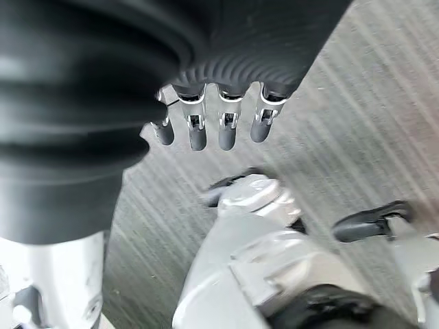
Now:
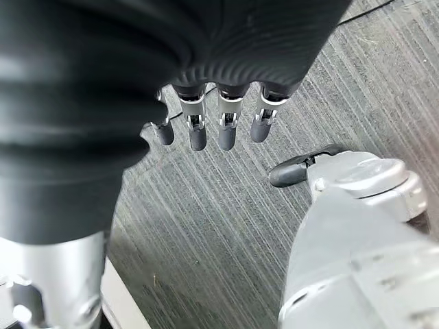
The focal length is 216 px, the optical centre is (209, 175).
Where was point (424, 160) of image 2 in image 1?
[330, 175]
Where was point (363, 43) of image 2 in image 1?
hidden
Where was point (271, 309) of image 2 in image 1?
hidden
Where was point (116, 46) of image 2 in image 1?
on the gripper
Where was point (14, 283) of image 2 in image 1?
on the gripper
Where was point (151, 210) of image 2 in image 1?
hidden
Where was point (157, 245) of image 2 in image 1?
[117, 264]
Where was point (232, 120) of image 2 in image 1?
on the gripper
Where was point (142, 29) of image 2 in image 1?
on the gripper
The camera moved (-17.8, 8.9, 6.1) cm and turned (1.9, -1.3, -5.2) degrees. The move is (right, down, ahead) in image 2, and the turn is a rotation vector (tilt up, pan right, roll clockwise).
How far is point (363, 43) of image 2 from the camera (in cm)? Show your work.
Match in image 1: hidden, so can't triangulate
Estimated depth ~ 50.7 cm
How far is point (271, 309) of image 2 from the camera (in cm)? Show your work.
Match in image 1: hidden, so can't triangulate
Estimated depth ~ 67.7 cm
